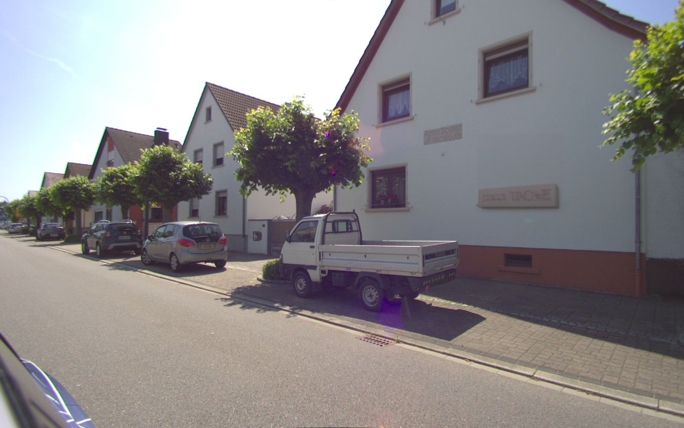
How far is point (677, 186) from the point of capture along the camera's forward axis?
7.16m

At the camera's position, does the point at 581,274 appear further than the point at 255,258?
No

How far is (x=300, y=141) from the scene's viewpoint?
9688 millimetres

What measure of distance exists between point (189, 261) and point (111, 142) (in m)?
29.8

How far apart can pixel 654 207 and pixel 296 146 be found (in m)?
8.15

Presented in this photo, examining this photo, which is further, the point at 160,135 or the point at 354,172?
the point at 160,135

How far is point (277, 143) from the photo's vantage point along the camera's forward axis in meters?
10.1

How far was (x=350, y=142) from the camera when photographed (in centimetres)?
984

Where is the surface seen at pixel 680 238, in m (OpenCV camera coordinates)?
(6.87, 0.51, 7.11)

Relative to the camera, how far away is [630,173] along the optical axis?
7.59 meters

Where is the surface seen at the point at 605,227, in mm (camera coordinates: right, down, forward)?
(5938, 313, 7867)

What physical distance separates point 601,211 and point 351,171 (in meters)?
5.87

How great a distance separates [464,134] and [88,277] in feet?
37.9

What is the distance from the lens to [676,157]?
7.22m

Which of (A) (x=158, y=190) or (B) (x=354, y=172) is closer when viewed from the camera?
(B) (x=354, y=172)

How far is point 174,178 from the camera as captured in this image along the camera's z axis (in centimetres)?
1539

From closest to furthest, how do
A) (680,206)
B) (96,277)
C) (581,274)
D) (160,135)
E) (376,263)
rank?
(376,263)
(680,206)
(581,274)
(96,277)
(160,135)

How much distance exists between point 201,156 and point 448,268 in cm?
1895

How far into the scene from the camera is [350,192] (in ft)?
42.9

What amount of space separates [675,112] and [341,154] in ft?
20.8

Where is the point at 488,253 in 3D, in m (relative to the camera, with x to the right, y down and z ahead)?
(4.08, 1.05, 9.59)

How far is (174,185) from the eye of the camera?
15255 mm

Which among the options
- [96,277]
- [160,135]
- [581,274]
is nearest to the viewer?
[581,274]
